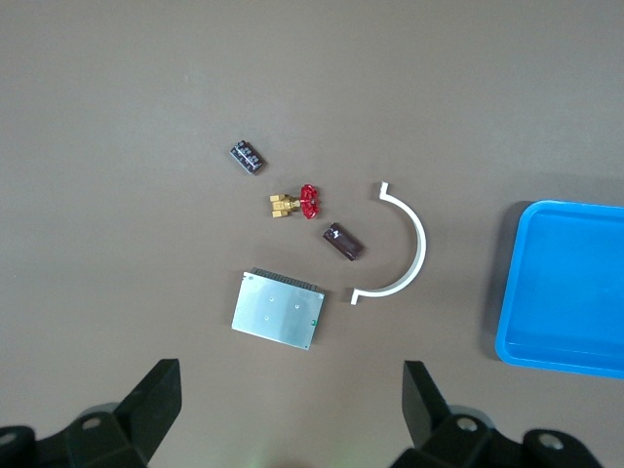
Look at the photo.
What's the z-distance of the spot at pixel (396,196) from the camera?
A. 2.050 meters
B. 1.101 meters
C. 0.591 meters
C.
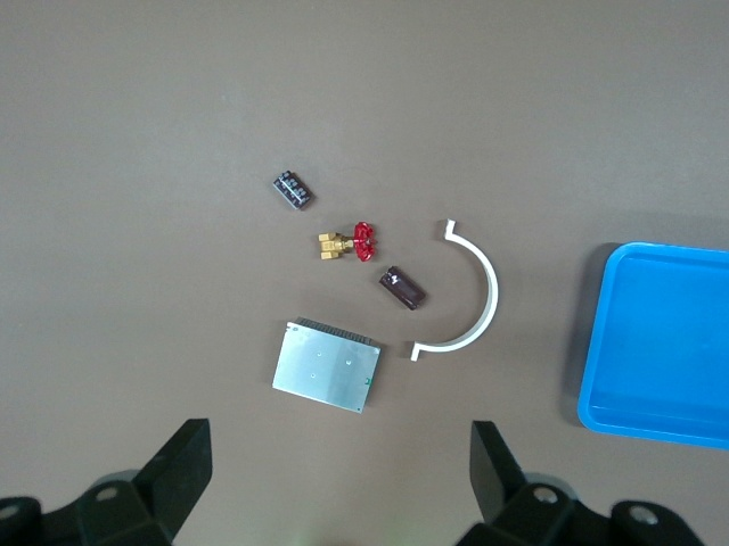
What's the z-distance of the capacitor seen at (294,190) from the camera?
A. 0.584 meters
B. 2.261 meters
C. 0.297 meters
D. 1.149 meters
A.
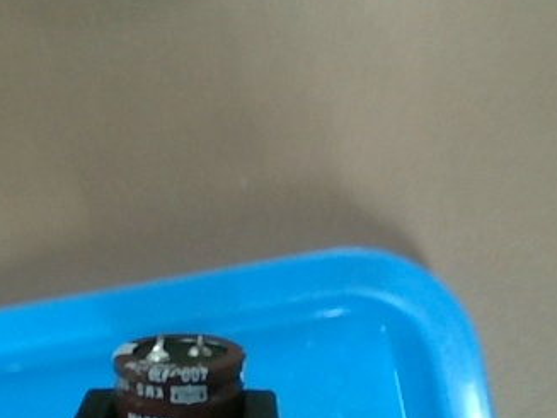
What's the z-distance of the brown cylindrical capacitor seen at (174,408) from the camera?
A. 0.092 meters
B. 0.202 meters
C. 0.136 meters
C.
